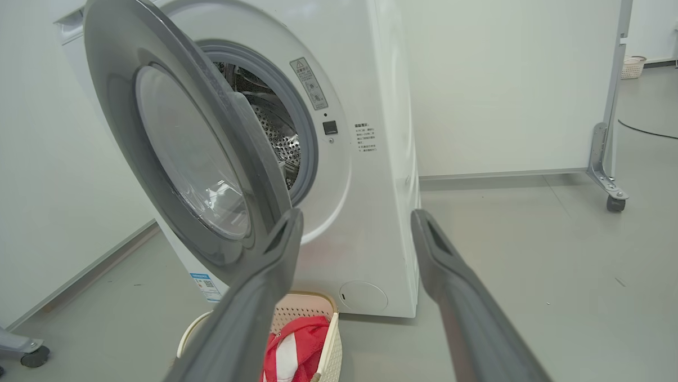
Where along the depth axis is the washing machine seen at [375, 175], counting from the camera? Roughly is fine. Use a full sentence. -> From where the picture was taken, the washing machine seen at [375, 175] is about 18 inches away.
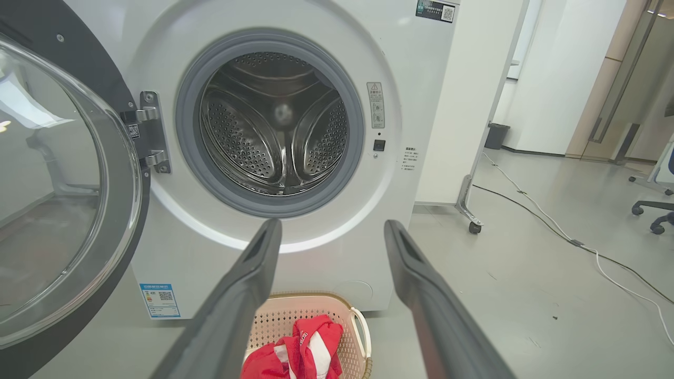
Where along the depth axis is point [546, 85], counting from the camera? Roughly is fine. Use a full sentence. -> From where the picture was taken, point [546, 85] is about 107 inches away.
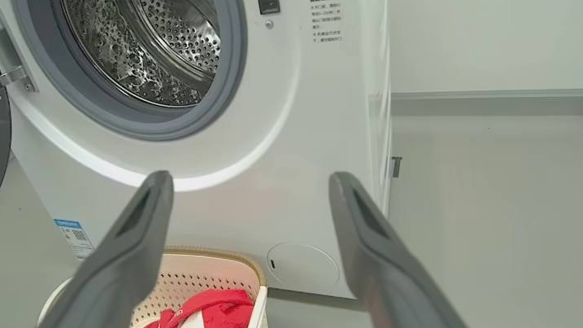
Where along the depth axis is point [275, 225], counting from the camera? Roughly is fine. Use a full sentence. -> From where the picture was taken, point [275, 225] is about 22 inches away.
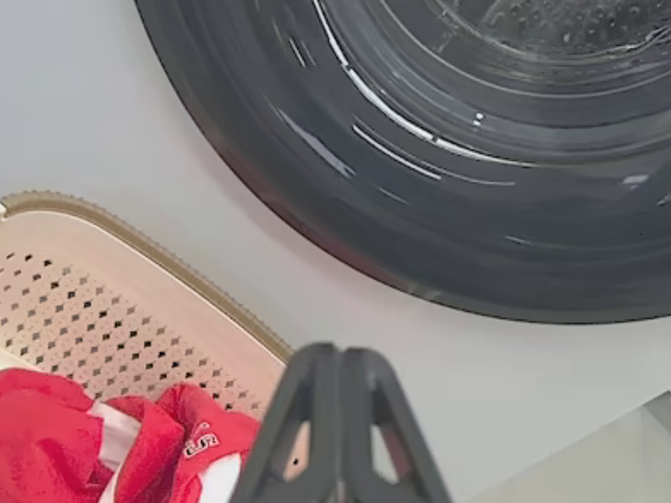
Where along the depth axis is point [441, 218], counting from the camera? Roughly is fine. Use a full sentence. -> From where the picture was taken, point [441, 218] is about 20 inches away.
